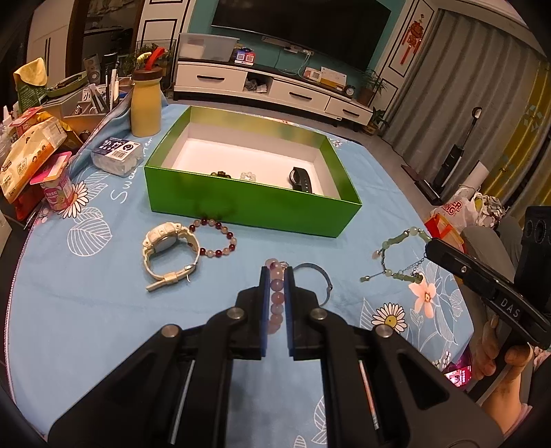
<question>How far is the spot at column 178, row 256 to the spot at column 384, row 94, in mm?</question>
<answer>I get 2866 millimetres.</answer>
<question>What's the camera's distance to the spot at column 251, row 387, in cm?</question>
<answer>Roughly 15.1 centimetres from the viewpoint.</answer>
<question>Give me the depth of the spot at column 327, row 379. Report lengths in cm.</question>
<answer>The depth is 5.0 centimetres.</answer>
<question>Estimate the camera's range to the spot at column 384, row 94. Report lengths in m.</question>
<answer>The spot at column 384, row 94 sits about 2.074 metres away.</answer>
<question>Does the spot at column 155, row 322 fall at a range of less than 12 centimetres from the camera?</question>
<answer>No</answer>
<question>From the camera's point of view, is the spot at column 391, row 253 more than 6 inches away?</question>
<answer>Yes</answer>
